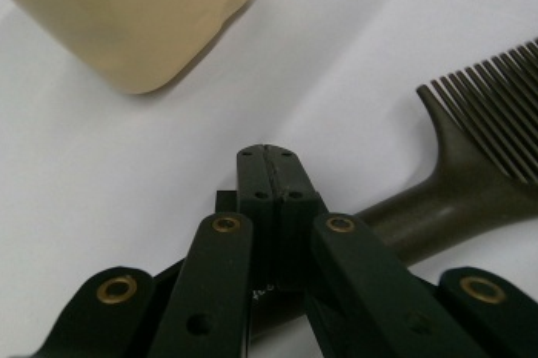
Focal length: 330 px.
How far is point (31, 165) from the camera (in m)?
0.146
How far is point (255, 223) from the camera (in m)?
0.080
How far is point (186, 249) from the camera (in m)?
0.115
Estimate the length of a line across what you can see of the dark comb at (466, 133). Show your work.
True size ≈ 5.0 cm
Endpoints: (447, 77), (498, 224)
Size in the image = √((498 − 447)² + (224 − 77)²) = 156 px
